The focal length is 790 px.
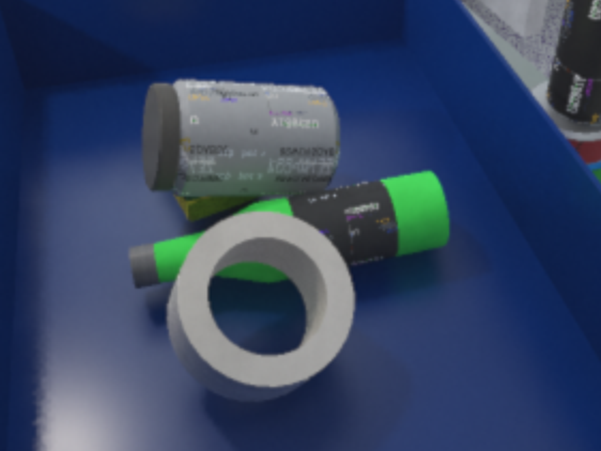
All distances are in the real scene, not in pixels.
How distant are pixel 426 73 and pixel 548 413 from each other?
0.387 m

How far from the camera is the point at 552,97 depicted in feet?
2.063

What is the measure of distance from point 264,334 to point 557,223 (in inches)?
8.97

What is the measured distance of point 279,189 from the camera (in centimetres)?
59.9

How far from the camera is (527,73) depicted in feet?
2.614

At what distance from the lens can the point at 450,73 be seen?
0.722m

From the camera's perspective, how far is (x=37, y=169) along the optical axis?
70.6cm

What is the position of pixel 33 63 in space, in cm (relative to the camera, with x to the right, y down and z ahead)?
(-25.5, -15.8, 77.1)

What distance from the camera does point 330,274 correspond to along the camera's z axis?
51.6cm

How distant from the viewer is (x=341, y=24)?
2.672 feet

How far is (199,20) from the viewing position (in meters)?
0.776

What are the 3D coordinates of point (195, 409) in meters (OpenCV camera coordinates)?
(-0.066, 0.118, 0.536)

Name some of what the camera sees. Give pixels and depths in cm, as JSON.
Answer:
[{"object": "jar", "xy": [238, 140], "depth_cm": 56.3}, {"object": "bottle", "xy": [341, 214], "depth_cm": 57.5}]

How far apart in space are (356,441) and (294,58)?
0.438 meters
